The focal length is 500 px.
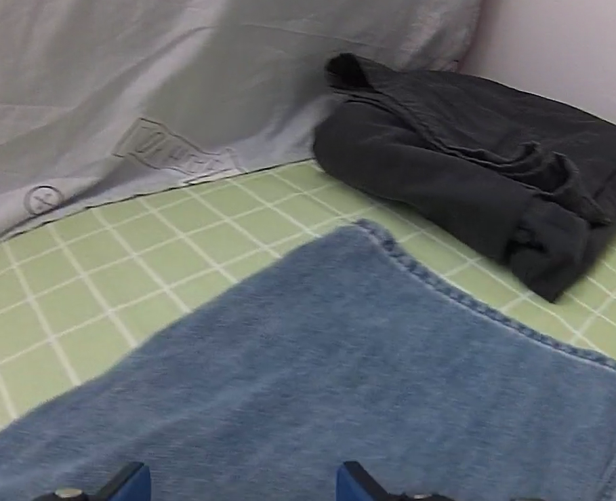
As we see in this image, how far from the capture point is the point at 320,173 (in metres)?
0.444

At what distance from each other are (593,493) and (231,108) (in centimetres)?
37.8

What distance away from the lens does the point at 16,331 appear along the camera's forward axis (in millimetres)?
265

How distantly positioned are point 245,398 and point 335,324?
7.1cm

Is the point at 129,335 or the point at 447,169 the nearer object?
the point at 129,335

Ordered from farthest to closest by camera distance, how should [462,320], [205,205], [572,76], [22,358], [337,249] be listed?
1. [572,76]
2. [205,205]
3. [337,249]
4. [462,320]
5. [22,358]

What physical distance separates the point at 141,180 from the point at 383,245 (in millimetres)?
203

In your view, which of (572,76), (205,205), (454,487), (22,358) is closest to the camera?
(454,487)

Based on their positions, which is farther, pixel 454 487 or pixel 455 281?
pixel 455 281

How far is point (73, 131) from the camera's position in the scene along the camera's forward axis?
35.0 centimetres

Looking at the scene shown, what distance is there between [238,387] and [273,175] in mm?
242

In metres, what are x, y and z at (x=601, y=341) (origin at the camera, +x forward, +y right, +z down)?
(0.296, 0.198, 0.050)

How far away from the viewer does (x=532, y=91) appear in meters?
0.548

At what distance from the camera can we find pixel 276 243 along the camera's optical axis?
1.155 ft

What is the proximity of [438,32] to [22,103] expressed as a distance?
414 mm

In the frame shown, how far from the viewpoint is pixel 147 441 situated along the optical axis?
202 mm

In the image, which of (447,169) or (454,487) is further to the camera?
(447,169)

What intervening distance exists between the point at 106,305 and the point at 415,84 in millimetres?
329

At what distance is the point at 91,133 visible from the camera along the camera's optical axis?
35.9cm

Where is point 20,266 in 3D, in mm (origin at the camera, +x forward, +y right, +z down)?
(316, -200, 4)

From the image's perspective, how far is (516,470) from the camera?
203 millimetres

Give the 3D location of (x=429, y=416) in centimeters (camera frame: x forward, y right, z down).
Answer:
(22.9, 5.9, 7.7)

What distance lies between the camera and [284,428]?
21.6cm
